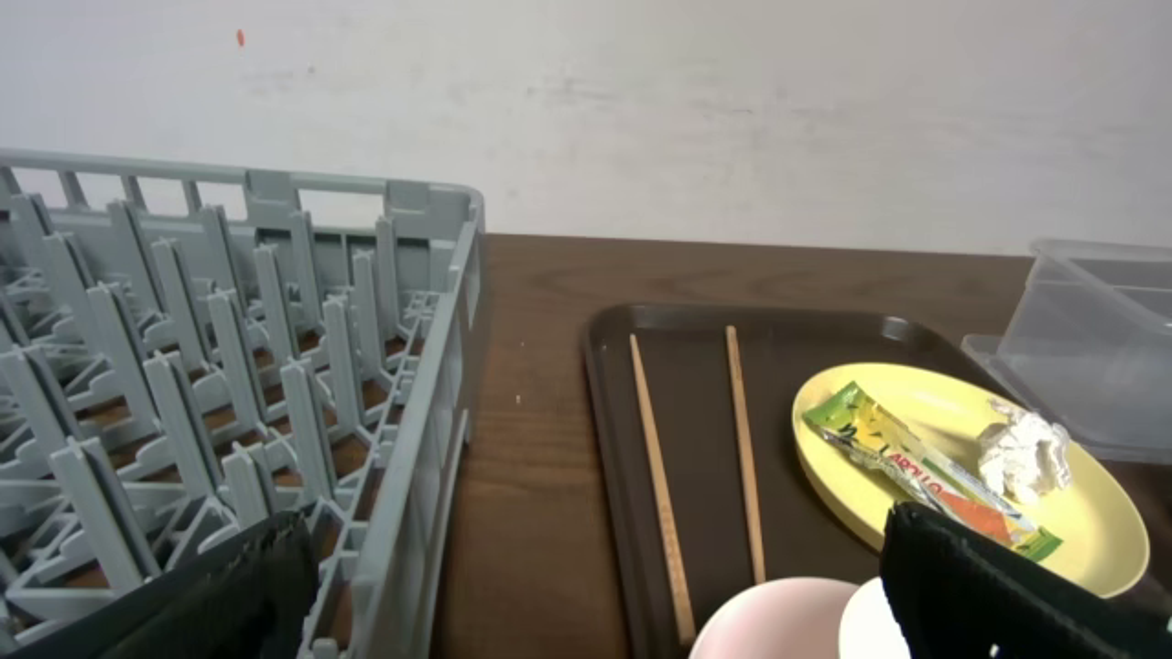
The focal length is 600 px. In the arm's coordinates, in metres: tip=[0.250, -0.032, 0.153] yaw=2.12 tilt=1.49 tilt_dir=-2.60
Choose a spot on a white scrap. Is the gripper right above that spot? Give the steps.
White scrap: at (1022, 467)
Going straight down, the gripper lands: below the image
Offset right in the image: about 0.261 m
Offset up in the image: about 0.181 m
Image right, in the arm's axes = (cos(yaw), sin(yaw)) = (cos(2.12), sin(2.12)) = (-0.522, 0.853)
Image up, in the arm's axes = (-sin(yaw), cos(yaw)) = (-0.853, -0.522)
Move = offset right * image right + offset up * image up = 0.261 * (-0.522, 0.853) + 0.181 * (-0.853, -0.522) = (-0.291, 0.128) m
Goal = tip + move = (0.250, -0.032) + (-0.291, 0.128) = (-0.041, 0.096) m
Length of the move = sqrt((-0.291)^2 + 0.128^2) = 0.318 m
Lined up (within 0.02 m)? 0.318 >= 0.02, so no
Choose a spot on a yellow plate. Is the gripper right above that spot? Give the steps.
Yellow plate: at (938, 403)
Going straight down, the gripper lands: below the image
Offset right in the image: about 0.263 m
Offset up in the image: about 0.262 m
Image right, in the arm's axes = (cos(yaw), sin(yaw)) = (cos(2.12), sin(2.12)) = (-0.522, 0.853)
Image up, in the arm's axes = (-sin(yaw), cos(yaw)) = (-0.853, -0.522)
Move = offset right * image right + offset up * image up = 0.263 * (-0.522, 0.853) + 0.262 * (-0.853, -0.522) = (-0.361, 0.088) m
Goal = tip + move = (0.250, -0.032) + (-0.361, 0.088) = (-0.111, 0.056) m
Length of the move = sqrt((-0.361)^2 + 0.088^2) = 0.372 m
Lined up (within 0.02 m)? 0.372 >= 0.02, so no
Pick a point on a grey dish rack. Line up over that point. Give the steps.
Grey dish rack: at (242, 356)
Going straight down, the gripper lands: below the image
Offset right in the image: about -0.162 m
Offset up in the image: about 0.184 m
Image right, in the arm's axes = (cos(yaw), sin(yaw)) = (cos(2.12), sin(2.12)) = (-0.522, 0.853)
Image up, in the arm's axes = (-sin(yaw), cos(yaw)) = (-0.853, -0.522)
Move = offset right * image right + offset up * image up = -0.162 * (-0.522, 0.853) + 0.184 * (-0.853, -0.522) = (-0.072, -0.234) m
Goal = tip + move = (0.250, -0.032) + (-0.072, -0.234) = (0.178, -0.266) m
Length of the move = sqrt((-0.072)^2 + (-0.234)^2) = 0.245 m
Already lined up (within 0.02 m)? 0.245 >= 0.02, so no
